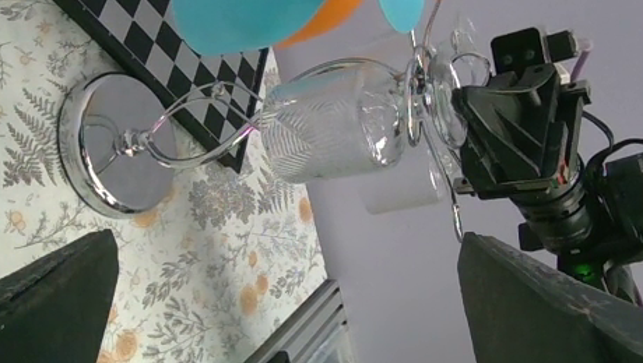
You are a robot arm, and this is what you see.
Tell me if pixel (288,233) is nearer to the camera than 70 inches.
Yes
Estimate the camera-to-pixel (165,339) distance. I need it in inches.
Roughly 24.8 inches
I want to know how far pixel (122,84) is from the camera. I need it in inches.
Roughly 23.3 inches
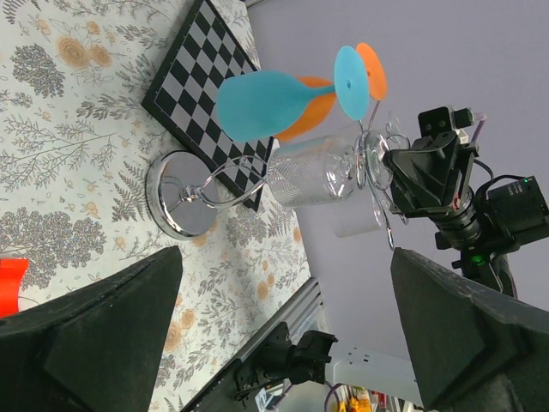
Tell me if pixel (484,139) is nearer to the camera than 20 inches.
No
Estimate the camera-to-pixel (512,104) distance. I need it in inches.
Roughly 27.9 inches
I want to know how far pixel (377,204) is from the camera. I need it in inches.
Roughly 14.4 inches
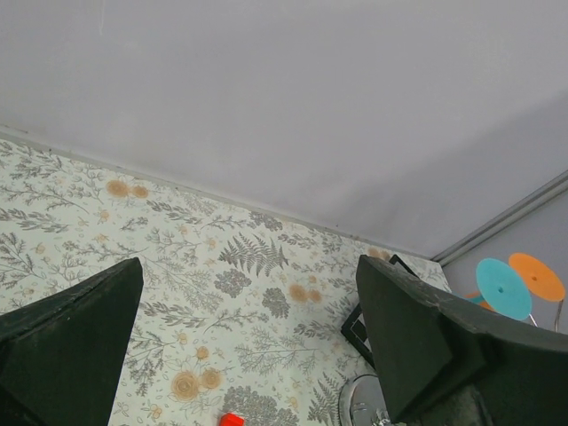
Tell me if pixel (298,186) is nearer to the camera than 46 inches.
Yes
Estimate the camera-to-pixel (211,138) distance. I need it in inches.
Roughly 26.8 inches
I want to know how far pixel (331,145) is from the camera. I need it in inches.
Roughly 28.8 inches
